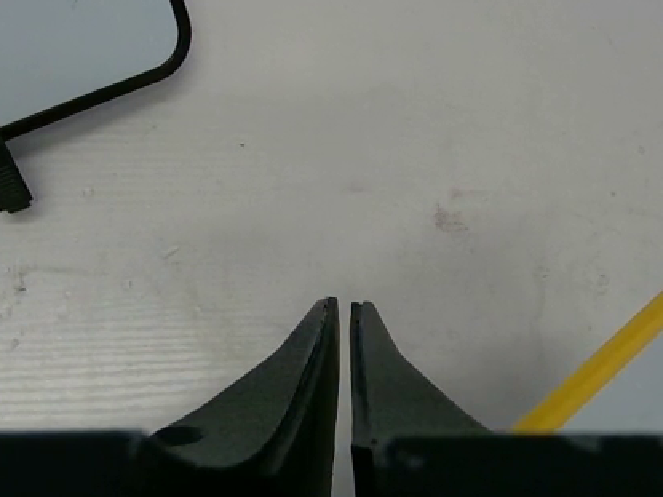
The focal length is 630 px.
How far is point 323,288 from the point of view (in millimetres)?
288

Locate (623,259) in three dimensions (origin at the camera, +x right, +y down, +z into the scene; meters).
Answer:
(0.161, 0.006, 0.336)

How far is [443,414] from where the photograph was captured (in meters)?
0.081

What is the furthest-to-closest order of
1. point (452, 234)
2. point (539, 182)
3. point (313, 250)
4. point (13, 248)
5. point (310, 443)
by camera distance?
point (539, 182) > point (452, 234) > point (313, 250) > point (13, 248) > point (310, 443)

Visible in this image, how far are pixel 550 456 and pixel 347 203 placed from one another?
0.891 ft

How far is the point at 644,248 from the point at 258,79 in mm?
229

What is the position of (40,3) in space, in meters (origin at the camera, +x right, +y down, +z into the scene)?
(-0.108, -0.091, 0.237)

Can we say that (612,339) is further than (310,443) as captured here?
Yes

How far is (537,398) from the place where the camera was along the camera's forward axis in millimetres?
302

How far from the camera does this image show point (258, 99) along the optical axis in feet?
0.996

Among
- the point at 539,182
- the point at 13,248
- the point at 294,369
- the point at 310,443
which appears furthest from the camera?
the point at 539,182

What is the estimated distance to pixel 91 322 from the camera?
0.260 meters

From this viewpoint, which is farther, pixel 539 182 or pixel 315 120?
pixel 539 182

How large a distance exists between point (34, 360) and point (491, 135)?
0.794 feet

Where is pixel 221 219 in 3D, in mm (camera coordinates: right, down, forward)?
(-49, -13, 284)

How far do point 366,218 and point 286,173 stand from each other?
0.143ft

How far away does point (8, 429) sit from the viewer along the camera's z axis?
24.3 cm

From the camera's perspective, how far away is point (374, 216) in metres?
0.304

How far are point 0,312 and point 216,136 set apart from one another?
11.6 centimetres

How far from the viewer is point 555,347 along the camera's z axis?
0.311 m

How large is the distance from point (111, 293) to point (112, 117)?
0.079m

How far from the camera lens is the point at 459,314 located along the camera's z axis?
302 mm

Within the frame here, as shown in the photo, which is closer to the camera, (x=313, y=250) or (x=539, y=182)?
(x=313, y=250)
